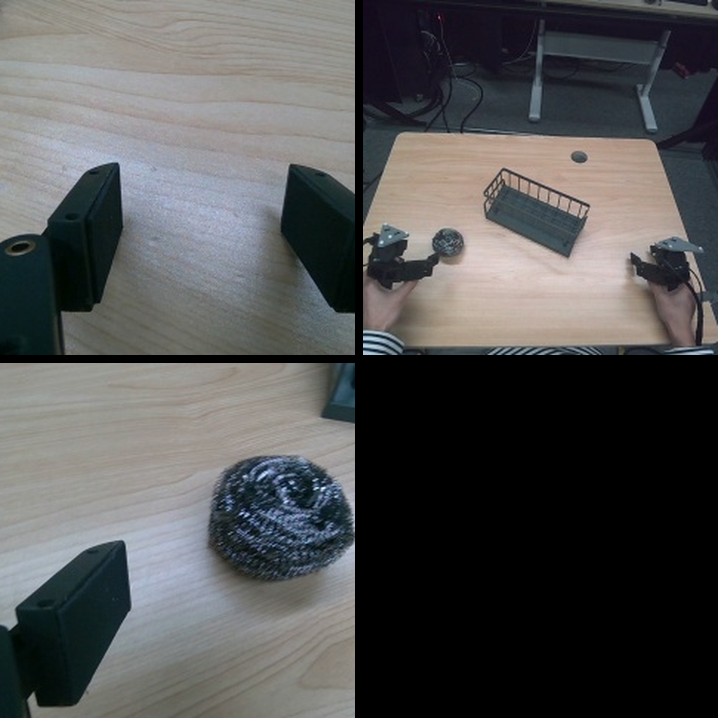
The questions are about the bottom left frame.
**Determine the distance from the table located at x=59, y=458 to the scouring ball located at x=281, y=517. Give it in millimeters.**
142

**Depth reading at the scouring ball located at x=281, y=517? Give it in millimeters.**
141

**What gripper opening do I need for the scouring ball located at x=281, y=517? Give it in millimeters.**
66

